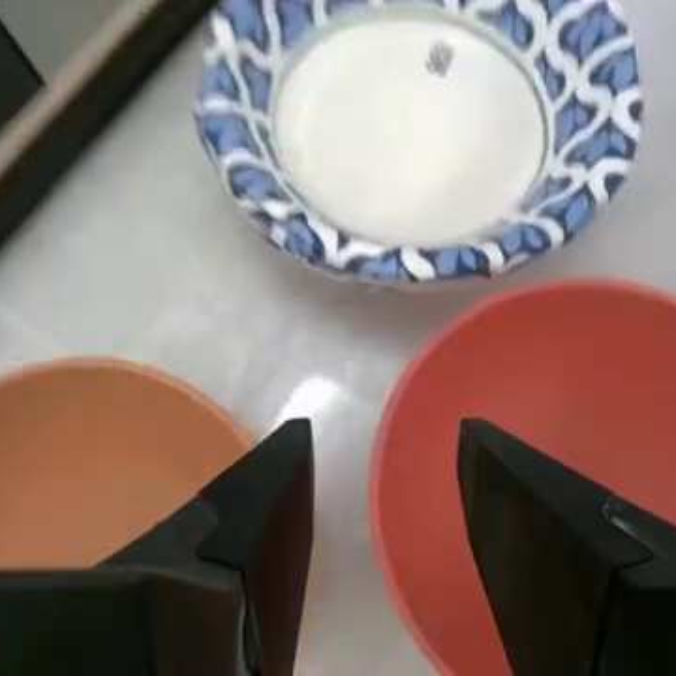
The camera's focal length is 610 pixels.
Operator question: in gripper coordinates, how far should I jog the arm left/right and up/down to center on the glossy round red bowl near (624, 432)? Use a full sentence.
The in-plane displacement from the gripper axis to the glossy round red bowl near (624, 432) amounts to 4.3 inches to the right and 2.5 inches down.

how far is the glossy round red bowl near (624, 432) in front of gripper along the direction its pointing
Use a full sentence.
Projected onto the approach axis, the distance from the fingertips to the glossy round red bowl near (624, 432) comes to 4.8 inches.

